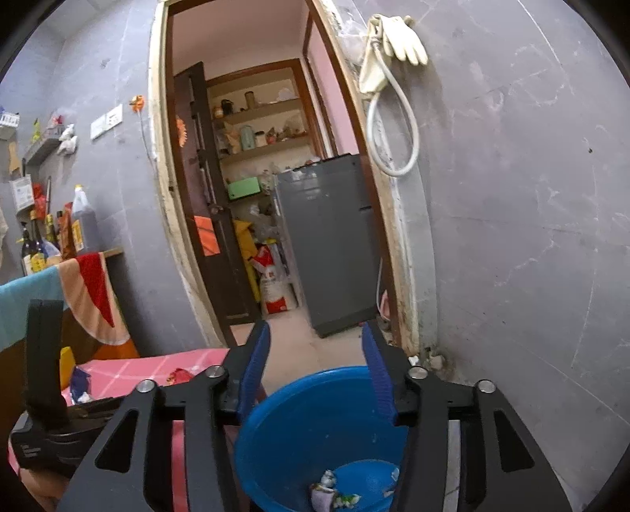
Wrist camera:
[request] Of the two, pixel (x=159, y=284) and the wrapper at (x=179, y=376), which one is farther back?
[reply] pixel (x=159, y=284)
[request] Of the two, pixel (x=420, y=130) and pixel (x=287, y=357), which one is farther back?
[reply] pixel (x=287, y=357)
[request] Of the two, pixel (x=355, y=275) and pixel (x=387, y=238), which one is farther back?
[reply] pixel (x=355, y=275)
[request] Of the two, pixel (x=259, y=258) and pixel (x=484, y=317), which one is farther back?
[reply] pixel (x=259, y=258)
